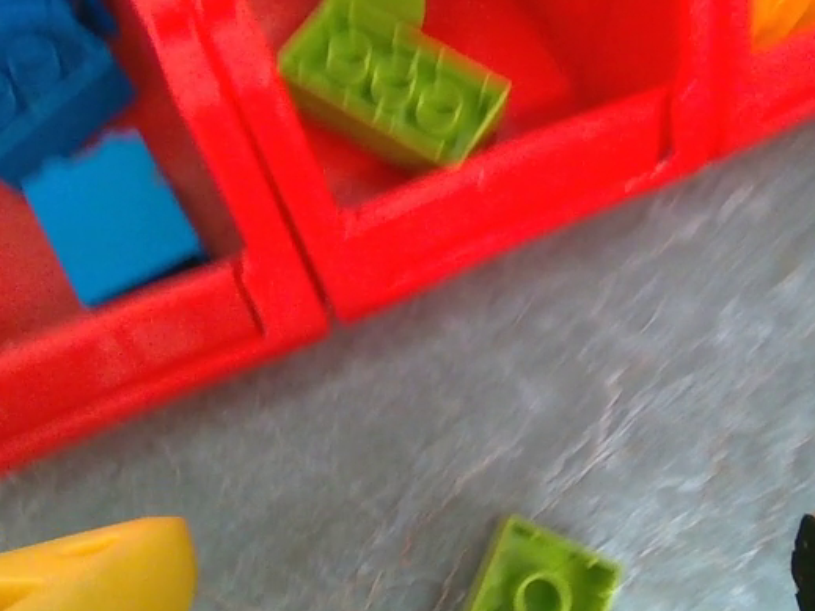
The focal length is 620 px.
Operator: Is the gap between the fingertips and the bins located at (503, 201) smaller than 13 cm?
1: No
2: Yes
Robot: 2
